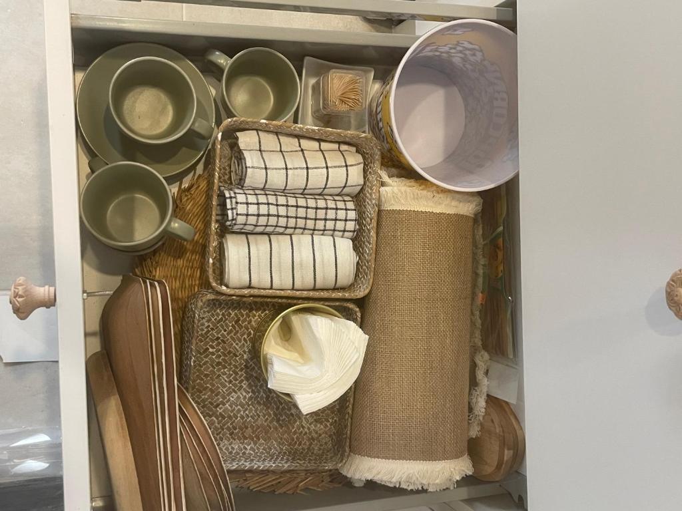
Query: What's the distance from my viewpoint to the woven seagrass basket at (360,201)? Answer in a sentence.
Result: The depth of the woven seagrass basket at (360,201) is 104 centimeters.
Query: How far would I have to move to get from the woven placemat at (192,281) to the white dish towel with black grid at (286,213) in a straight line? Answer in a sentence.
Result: The white dish towel with black grid at (286,213) lies at a distance from the woven placemat at (192,281) of about 15 centimeters.
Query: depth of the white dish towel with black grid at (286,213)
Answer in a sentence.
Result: The white dish towel with black grid at (286,213) lies at roughly 99 centimeters from the camera.
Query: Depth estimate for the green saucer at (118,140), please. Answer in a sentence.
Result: The green saucer at (118,140) sits 104 centimeters from the camera.
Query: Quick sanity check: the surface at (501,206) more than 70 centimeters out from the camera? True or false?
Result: true
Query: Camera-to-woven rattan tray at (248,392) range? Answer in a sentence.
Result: The photo places the woven rattan tray at (248,392) at a depth of 103 centimeters.
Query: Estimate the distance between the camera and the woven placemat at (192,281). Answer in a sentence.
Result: The woven placemat at (192,281) appears at a camera distance of 105 centimeters.
